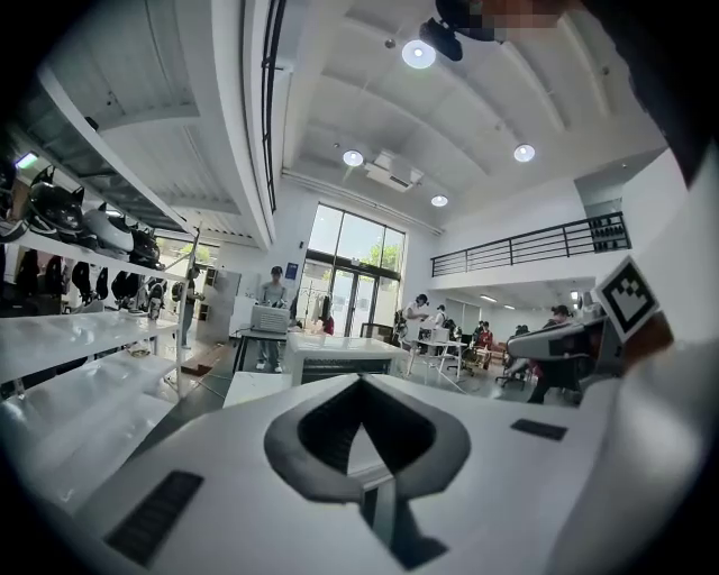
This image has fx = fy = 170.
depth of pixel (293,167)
around 4571 mm
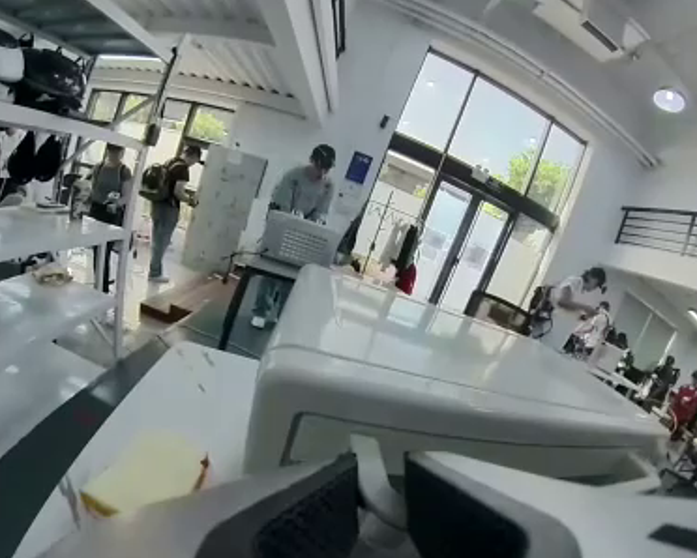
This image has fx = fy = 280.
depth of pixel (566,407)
around 160 mm
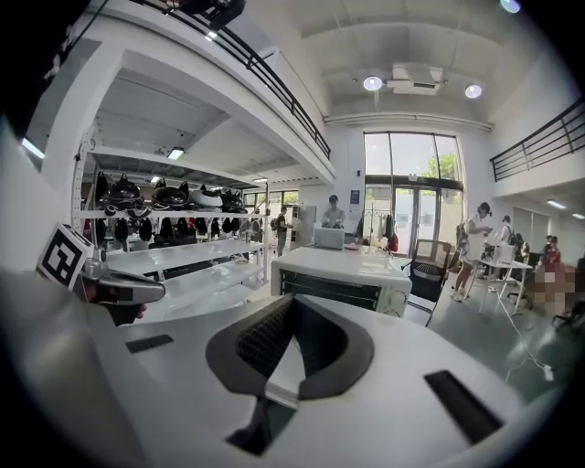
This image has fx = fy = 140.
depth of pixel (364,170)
around 4232 mm
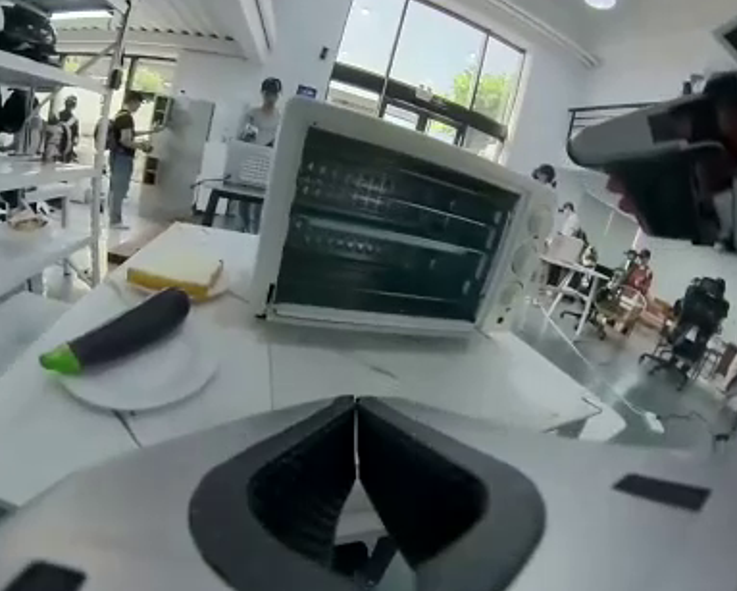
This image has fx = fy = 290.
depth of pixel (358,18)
around 3498 mm
